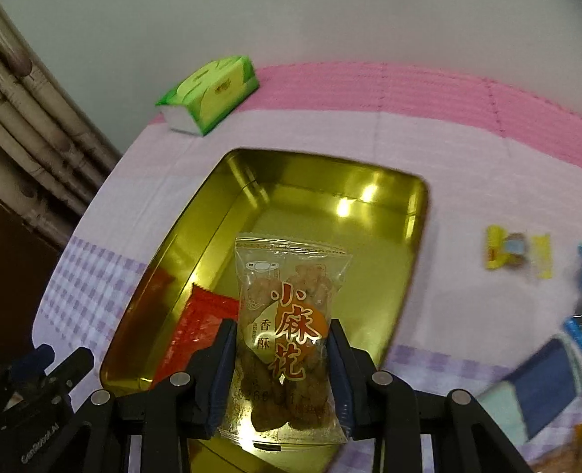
[request] What's the distance to the spot at pixel (279, 317) from the camera position? Report lengths in cm.
[reply] ~10.1 centimetres
[request] Which sits further from the lens, the spot at pixel (172, 87) or the spot at pixel (77, 136)?
[reply] the spot at pixel (77, 136)
[request] I need the actual distance from the spot at pixel (368, 449) to the spot at pixel (279, 317), not the on-screen one. Report lengths in cm.
[reply] ~13.3 centimetres
[request] How far is the spot at pixel (79, 339) away from the spot at pixel (77, 136)? Report lengths in cm.
[reply] ~82.0 centimetres
